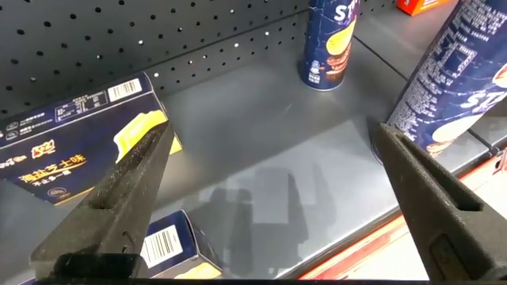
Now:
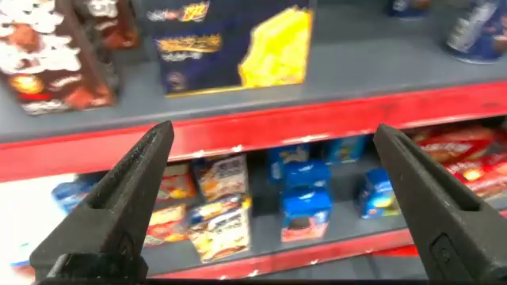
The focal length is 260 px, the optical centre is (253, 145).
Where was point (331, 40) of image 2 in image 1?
[243, 161]
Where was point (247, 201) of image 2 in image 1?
out of view
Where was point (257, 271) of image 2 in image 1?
out of view
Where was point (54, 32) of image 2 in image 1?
out of view
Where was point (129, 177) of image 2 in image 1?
on the gripper
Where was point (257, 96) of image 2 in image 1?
out of view
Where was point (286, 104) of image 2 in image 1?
out of view
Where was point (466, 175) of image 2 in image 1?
hidden
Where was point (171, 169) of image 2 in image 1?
hidden
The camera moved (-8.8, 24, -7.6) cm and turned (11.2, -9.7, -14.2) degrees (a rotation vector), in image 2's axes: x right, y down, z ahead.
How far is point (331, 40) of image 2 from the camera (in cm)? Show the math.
Same point in image 1: (243, 161)
Lens distortion: small
Without the rotation = (243, 161) rotated by (-11.2, 9.7, 14.2) degrees = (277, 216)
Shift in y = 216 - 40 = 176 px
Pixels from centre = 216 - 145 = 71 px
Depth = (focal length · move down - pixels from centre · move ahead) / shift = (260 · 24 - 71 · (-7.6)) / 176 = (6240 - (-539.6)) / 176 = 6779.6 / 176 = 38.5 cm
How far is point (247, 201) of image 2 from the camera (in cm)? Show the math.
Same point in image 1: out of view, so can't triangulate
Depth ≈ 49.3 cm
